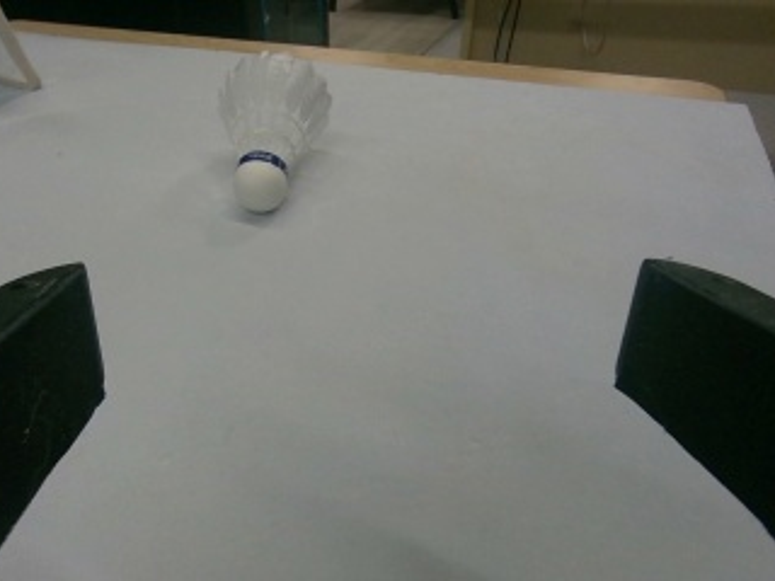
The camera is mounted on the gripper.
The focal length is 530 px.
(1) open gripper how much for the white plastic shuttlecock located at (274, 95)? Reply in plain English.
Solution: The white plastic shuttlecock located at (274, 95) has a width of 5.2 cm.
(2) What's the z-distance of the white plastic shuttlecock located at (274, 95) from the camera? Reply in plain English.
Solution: The white plastic shuttlecock located at (274, 95) lies at roughly 27.5 cm from the camera.
